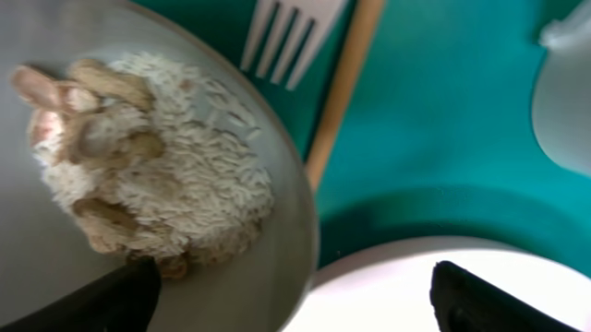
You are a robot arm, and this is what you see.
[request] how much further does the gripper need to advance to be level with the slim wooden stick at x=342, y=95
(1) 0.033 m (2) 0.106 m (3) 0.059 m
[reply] (1)
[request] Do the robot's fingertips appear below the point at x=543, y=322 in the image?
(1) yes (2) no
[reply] (2)
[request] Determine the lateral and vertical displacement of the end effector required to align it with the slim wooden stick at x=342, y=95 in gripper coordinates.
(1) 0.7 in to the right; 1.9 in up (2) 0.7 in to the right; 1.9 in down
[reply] (1)
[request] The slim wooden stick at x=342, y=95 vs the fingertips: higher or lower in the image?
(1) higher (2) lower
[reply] (1)
